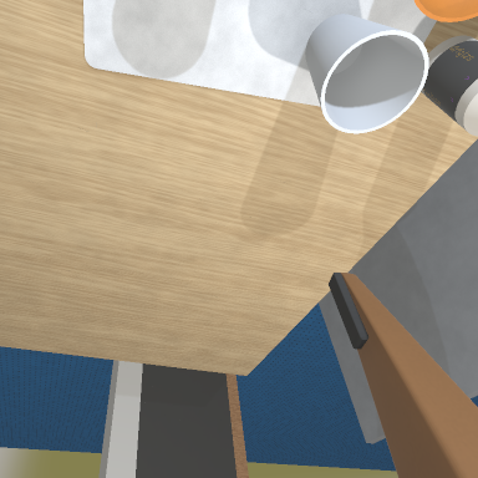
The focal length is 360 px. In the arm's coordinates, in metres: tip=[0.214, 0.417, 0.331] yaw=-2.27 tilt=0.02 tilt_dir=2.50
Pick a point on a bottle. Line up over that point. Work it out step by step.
Bottle: pixel (468, 85)
Spot straight below the gripper: (163, 5)
Gap right in the image ~ 0.256 m
Gap up in the image ~ -0.038 m
Image right, in the arm's axes = (cos(yaw), sin(yaw)) = (cos(-2.27), sin(-2.27)) = (-0.644, -0.765)
Image up, in the arm's axes = (-sin(yaw), cos(yaw)) = (0.765, -0.644)
Move = gap right * image right + gap up * image up = 0.256 * (-0.644, -0.765) + (-0.038) * (0.765, -0.644) = (-0.194, -0.171) m
Goal = tip + move = (0.214, 0.417) + (-0.194, -0.171) = (0.020, 0.246) m
Distance to move = sqrt((-0.194)**2 + (-0.171)**2) = 0.259 m
Lined up before moving (within 0.02 m)? 0.259 >= 0.02, so no
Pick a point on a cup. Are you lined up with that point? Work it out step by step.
Cup: pixel (365, 72)
Spot straight below the gripper: (163, 5)
Gap right in the image ~ 0.186 m
Gap up in the image ~ -0.044 m
Image right, in the arm's axes = (cos(yaw), sin(yaw)) = (cos(-2.27), sin(-2.27)) = (-0.644, -0.765)
Image up, in the arm's axes = (-sin(yaw), cos(yaw)) = (0.765, -0.644)
Move = gap right * image right + gap up * image up = 0.186 * (-0.644, -0.765) + (-0.044) * (0.765, -0.644) = (-0.153, -0.114) m
Goal = tip + move = (0.214, 0.417) + (-0.153, -0.114) = (0.061, 0.303) m
Distance to move = sqrt((-0.153)**2 + (-0.114)**2) = 0.191 m
Lined up (within 0.02 m)? 0.191 >= 0.02, so no
